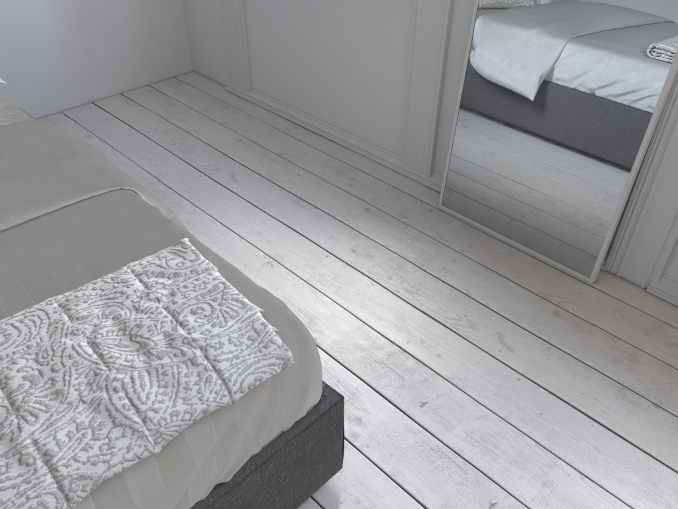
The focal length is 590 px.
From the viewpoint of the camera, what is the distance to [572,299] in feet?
6.48

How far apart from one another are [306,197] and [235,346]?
1.49 m

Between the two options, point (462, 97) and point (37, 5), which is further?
point (37, 5)

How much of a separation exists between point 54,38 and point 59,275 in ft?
7.26

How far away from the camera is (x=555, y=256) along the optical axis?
210cm

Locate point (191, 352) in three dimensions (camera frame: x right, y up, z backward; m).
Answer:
(-0.25, -0.17, -1.00)

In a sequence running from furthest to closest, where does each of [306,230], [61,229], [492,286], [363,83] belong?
[363,83] > [306,230] > [492,286] > [61,229]

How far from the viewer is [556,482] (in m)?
1.45

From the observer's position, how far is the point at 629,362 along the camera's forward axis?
1756mm

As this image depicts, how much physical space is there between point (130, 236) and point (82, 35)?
2.17m

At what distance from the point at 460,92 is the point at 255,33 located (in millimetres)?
1333

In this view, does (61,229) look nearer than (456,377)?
Yes

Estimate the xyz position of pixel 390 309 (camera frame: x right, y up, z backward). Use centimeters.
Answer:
(17, -19, -193)

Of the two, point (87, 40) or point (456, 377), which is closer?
point (456, 377)

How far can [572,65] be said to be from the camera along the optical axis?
181cm

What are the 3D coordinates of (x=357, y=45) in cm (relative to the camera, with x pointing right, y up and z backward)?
(8, 89, -252)

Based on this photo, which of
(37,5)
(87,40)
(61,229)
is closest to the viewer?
(61,229)

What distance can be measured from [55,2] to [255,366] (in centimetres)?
263

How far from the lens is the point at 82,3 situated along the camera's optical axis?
2.95 m

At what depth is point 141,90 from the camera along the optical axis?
3.33 meters

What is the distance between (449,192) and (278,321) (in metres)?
1.37

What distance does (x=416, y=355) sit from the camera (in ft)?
5.81

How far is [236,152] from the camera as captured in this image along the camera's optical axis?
2.77 metres
